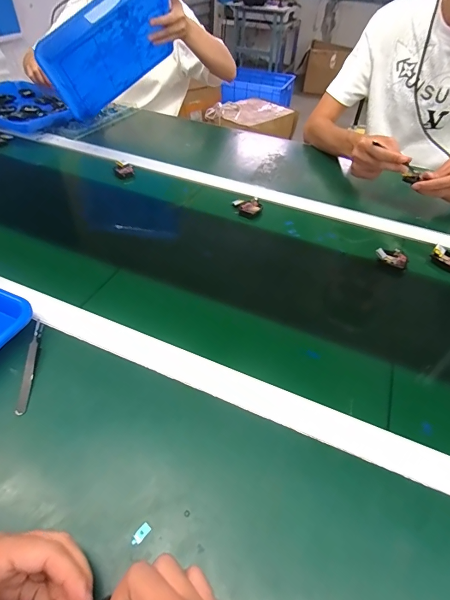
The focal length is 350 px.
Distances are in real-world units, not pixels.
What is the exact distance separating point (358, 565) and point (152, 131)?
1090mm

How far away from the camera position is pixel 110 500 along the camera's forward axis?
1.049 feet

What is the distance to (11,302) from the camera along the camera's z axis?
1.418 feet

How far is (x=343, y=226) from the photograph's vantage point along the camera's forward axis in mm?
813

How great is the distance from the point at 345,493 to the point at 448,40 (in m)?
0.888

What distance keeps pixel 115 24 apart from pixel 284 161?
43.9 cm

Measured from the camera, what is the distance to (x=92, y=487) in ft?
1.071

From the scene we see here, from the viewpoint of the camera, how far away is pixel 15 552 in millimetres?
232

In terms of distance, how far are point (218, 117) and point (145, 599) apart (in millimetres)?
2405

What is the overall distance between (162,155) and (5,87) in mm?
467

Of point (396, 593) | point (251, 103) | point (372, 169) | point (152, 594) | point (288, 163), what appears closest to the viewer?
point (152, 594)

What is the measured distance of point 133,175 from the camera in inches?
29.17

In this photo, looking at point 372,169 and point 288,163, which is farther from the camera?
point 288,163

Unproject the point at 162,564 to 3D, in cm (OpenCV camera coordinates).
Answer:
(-4.4, 18.8, 24.8)

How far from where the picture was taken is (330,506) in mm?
323

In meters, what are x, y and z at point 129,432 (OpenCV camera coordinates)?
(-0.100, 0.139, 0.366)

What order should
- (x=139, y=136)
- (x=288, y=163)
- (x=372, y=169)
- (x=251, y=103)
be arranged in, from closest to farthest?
1. (x=372, y=169)
2. (x=288, y=163)
3. (x=139, y=136)
4. (x=251, y=103)

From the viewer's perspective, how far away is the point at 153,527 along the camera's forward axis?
30.6 cm

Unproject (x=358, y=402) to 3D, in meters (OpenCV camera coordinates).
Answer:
(0.154, 0.118, 0.404)

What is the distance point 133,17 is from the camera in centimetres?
71.1

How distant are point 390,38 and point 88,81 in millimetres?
681

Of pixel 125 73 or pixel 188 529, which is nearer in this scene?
pixel 188 529

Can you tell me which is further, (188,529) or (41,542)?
(188,529)
